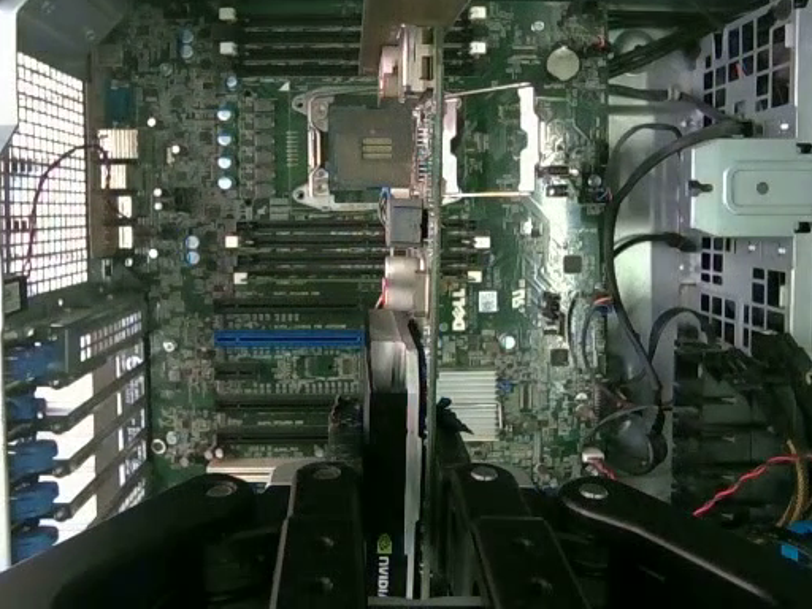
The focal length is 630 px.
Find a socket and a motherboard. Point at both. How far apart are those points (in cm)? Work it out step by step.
Socket: at (359, 141), depth ≈ 38.1 cm
Motherboard: at (176, 165), depth ≈ 38.3 cm
Difference across the image ≈ 11.3 cm
Depth difference = 38.3 − 38.1 = 0.2 cm
Distance = √(difference across the image² + depth difference²) = √(11.3² + 0.2²) = 11.3 cm
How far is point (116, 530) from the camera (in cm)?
8.6
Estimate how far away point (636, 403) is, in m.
0.39
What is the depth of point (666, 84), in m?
0.40
